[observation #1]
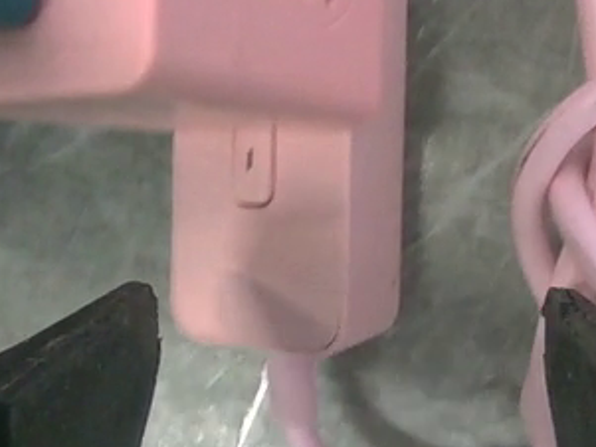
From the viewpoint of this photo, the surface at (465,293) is 196 millimeters away.
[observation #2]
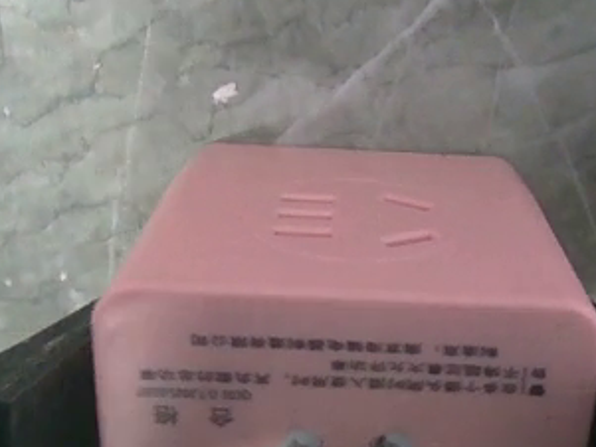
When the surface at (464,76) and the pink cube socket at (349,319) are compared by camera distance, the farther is the surface at (464,76).
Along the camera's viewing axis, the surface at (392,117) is 149 millimeters out.
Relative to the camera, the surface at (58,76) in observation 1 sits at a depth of 118 millimeters.
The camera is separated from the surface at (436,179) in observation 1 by 197 millimeters.
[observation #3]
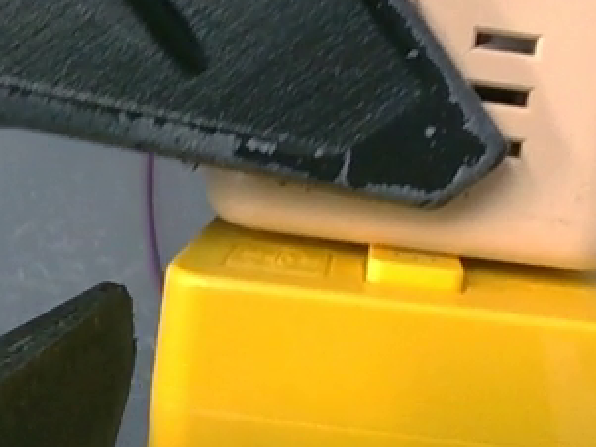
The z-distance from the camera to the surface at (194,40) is 93 millimeters.
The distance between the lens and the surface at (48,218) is 557 millimeters.
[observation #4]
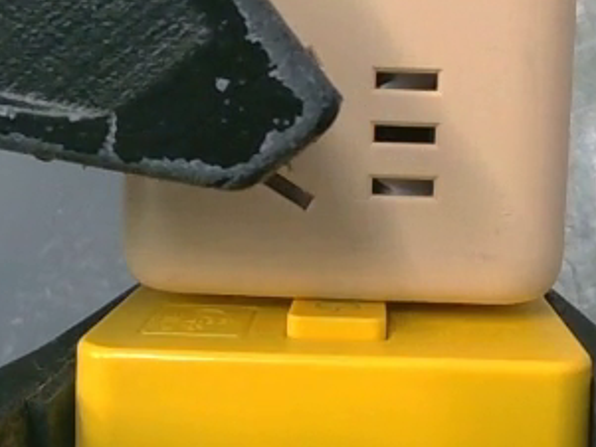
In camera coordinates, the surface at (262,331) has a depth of 101 millimeters.
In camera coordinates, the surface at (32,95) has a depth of 73 millimeters.
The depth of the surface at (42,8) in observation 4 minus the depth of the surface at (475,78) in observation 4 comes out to -23 millimeters.
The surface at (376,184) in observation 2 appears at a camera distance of 134 millimeters.
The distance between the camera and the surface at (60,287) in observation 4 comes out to 558 millimeters.
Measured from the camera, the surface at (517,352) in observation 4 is 94 millimeters away.
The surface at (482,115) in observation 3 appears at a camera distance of 93 millimeters.
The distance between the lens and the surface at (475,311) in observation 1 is 196 millimeters.
